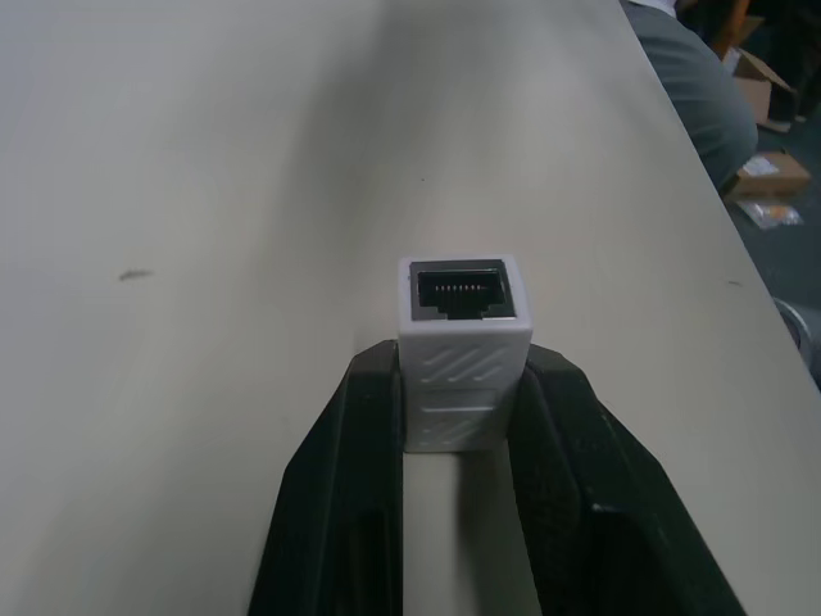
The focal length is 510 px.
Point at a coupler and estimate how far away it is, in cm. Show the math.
Location: (462, 344)
Endpoints: (399, 356), (528, 352)
Apparent span = √((528 − 399)² + (356 − 352)²) = 129 px
Physical span ≈ 2.0 cm
Depth = focal length × physical span ÷ apparent span = 510 × 2.0 ÷ 129 = 7.9 cm
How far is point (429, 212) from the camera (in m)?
0.15
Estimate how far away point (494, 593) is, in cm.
8.4
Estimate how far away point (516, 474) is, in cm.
8.4
